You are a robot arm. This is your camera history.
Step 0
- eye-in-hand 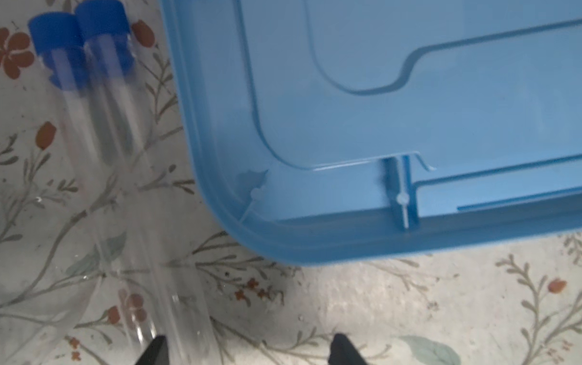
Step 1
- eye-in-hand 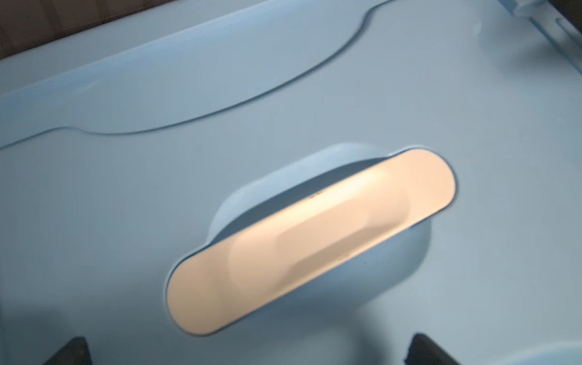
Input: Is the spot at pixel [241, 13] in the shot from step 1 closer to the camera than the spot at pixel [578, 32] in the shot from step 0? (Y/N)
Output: N
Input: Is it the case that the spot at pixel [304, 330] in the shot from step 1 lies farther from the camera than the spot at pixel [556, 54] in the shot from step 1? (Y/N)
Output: N
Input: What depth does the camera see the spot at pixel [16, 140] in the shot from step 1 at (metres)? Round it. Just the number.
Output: 0.11
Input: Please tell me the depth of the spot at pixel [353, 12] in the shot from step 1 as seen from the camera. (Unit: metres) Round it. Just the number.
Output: 0.16
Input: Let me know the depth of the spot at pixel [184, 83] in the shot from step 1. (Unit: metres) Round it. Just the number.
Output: 0.13
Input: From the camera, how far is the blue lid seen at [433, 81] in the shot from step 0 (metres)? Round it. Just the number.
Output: 0.11
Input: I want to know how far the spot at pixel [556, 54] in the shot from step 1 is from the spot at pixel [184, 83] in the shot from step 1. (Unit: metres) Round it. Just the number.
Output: 0.17
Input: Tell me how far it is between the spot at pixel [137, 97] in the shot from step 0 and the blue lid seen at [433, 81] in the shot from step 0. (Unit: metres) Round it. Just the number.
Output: 0.10
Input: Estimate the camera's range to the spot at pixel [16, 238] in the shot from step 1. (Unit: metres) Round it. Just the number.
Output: 0.11
